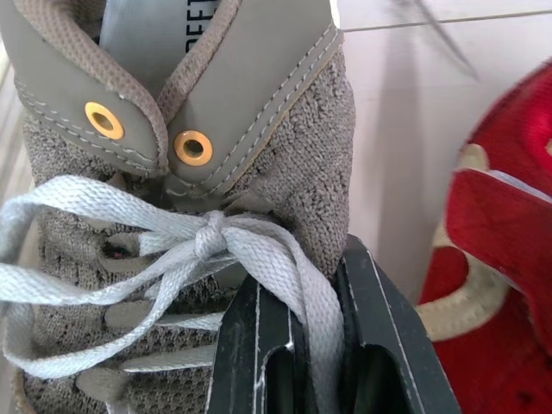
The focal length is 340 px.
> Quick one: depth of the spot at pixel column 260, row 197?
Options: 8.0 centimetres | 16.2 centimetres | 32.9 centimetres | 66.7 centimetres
8.0 centimetres
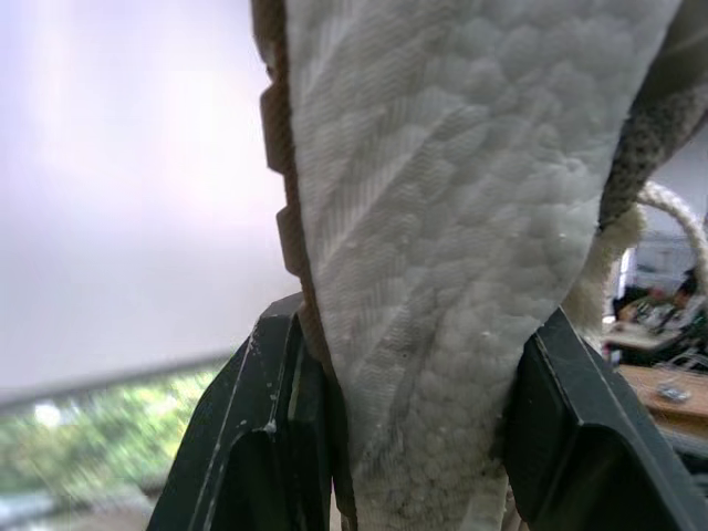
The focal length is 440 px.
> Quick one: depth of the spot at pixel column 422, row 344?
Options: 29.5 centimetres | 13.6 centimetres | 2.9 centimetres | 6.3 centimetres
6.3 centimetres
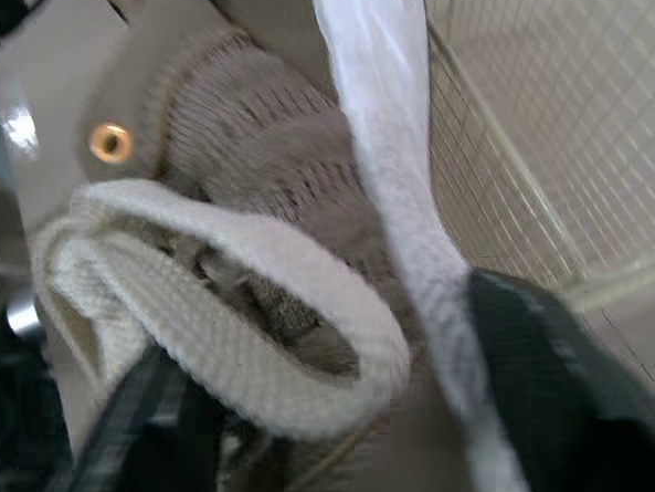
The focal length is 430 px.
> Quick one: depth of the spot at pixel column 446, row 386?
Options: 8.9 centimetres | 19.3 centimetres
8.9 centimetres
